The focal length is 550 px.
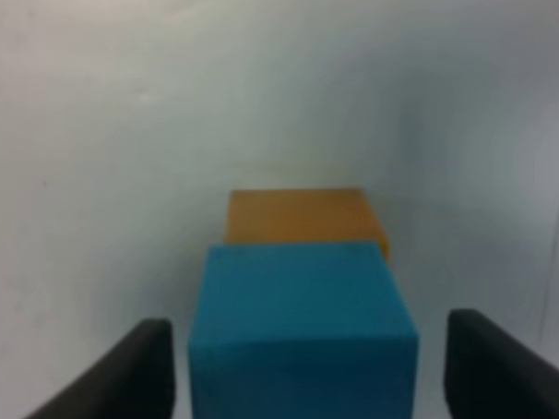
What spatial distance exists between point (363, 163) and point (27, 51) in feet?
0.311

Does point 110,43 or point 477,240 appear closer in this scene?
point 110,43

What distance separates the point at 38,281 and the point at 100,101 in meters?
0.055

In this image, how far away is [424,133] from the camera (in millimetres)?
163

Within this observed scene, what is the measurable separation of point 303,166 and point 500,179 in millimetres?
61

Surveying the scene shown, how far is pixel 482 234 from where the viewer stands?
17.5cm

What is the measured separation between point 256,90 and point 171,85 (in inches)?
0.91

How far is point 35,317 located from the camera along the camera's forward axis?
0.164 meters

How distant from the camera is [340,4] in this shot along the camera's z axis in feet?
0.485

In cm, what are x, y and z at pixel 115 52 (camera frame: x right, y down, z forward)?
(-4.2, -4.1, 14.4)

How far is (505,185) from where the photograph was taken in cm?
17.0

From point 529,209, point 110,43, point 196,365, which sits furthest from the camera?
point 529,209

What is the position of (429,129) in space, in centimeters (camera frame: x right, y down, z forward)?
(4.4, -2.3, 16.2)

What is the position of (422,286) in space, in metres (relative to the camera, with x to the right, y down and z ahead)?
(0.046, 0.025, 0.180)

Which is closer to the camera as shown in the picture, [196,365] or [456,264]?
[196,365]

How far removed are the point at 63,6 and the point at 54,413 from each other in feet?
0.313

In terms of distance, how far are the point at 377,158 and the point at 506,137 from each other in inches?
1.53

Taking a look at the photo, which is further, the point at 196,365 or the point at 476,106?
the point at 476,106

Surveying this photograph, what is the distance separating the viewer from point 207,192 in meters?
0.160

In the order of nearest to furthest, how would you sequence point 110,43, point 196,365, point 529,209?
point 196,365, point 110,43, point 529,209

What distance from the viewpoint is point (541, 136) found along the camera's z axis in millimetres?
166

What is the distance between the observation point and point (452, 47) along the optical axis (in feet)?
0.510

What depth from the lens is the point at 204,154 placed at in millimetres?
157
